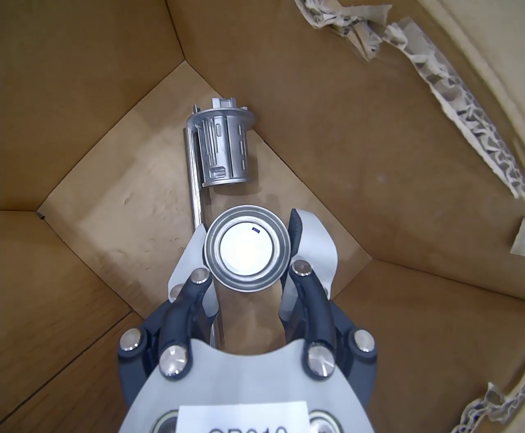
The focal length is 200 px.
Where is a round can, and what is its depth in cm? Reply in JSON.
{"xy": [247, 251], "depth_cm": 9.2}
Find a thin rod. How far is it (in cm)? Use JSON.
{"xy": [193, 172], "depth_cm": 17.4}
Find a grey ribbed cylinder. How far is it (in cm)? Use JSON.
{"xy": [224, 146], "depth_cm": 15.3}
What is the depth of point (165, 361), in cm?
6.1
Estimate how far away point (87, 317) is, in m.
0.16
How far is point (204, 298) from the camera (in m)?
0.08
